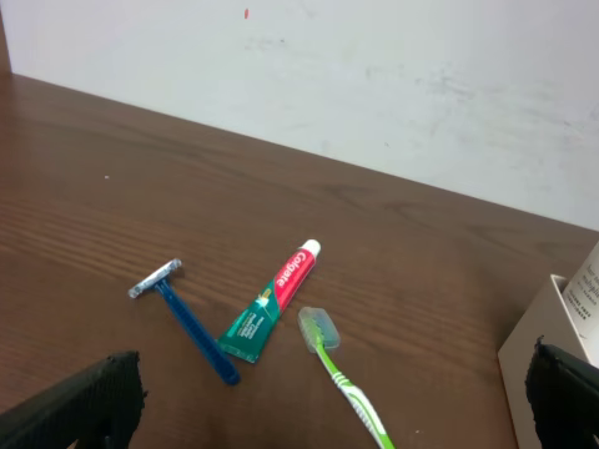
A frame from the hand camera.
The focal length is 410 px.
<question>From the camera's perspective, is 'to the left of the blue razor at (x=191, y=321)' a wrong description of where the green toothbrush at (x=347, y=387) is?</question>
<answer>yes</answer>
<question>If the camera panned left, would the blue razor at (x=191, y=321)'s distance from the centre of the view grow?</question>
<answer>no</answer>
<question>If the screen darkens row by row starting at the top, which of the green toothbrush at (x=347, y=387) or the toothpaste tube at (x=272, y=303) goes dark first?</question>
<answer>the toothpaste tube</answer>
